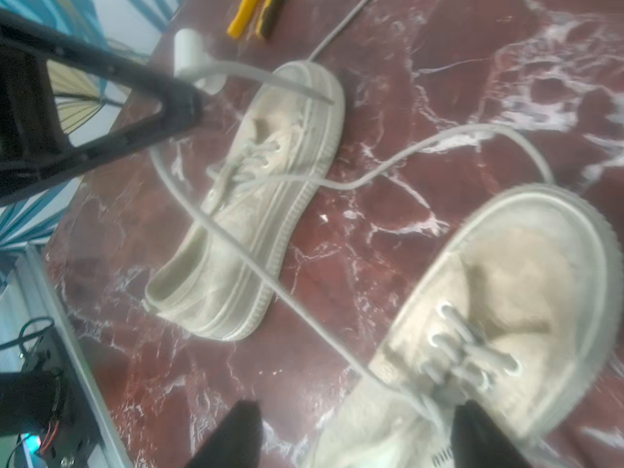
Input: Is the gripper more to the left than the shoe @ (x=206, y=292) is?
Output: no
Input: find the forward offset of the shoe @ (x=206, y=292) from the fingertips along the approach axis
Report lengths in centimetres.
Output: 15.4 centimeters
